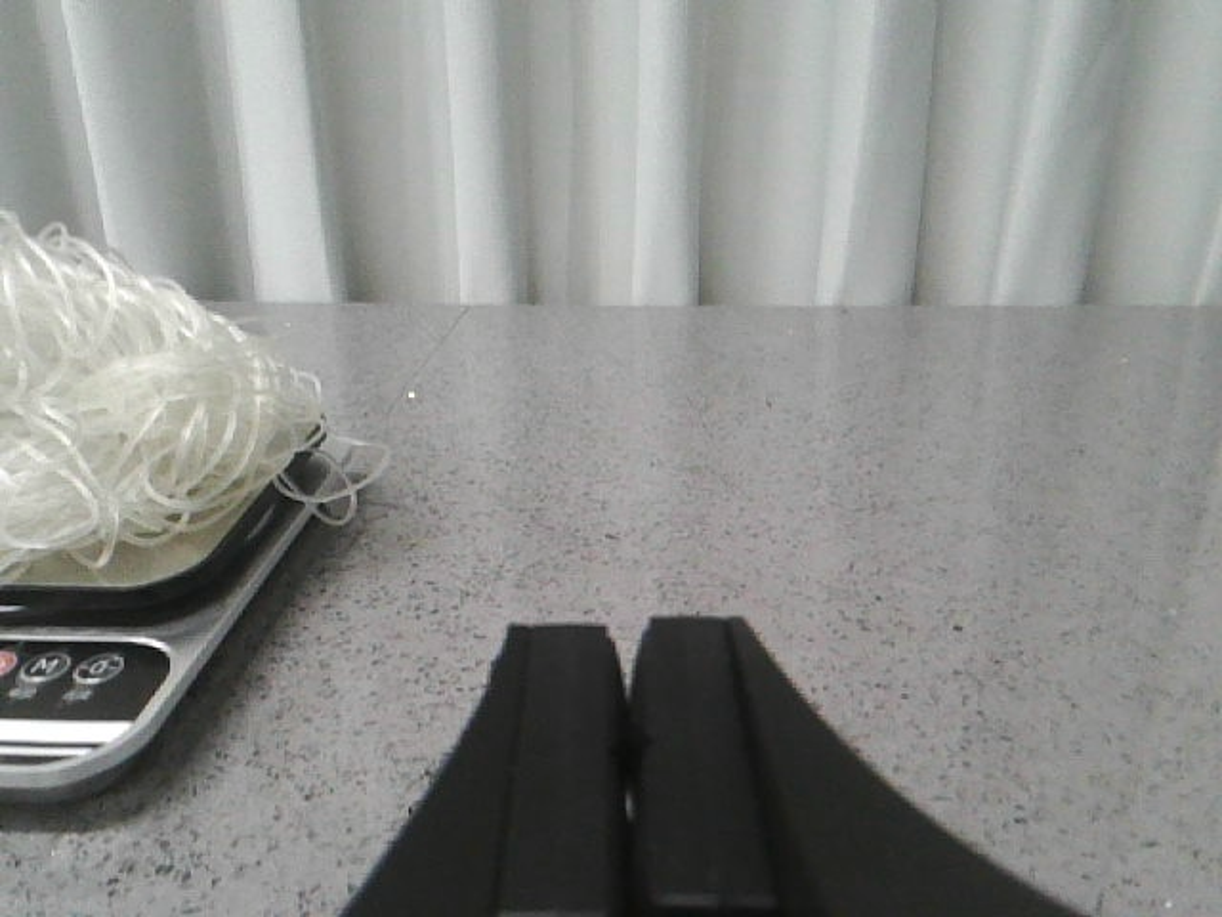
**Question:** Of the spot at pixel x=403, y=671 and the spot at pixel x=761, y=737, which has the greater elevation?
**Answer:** the spot at pixel x=761, y=737

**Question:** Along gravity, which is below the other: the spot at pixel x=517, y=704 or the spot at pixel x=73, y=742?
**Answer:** the spot at pixel x=73, y=742

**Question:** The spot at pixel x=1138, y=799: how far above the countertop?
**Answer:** 0.0cm

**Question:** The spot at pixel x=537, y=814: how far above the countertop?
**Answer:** 12.0cm

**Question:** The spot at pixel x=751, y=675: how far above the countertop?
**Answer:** 11.9cm

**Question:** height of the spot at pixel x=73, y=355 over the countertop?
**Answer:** 8.8cm

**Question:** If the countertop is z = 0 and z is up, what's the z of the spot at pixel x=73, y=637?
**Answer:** 2.2cm

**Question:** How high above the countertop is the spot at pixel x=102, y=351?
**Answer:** 8.9cm

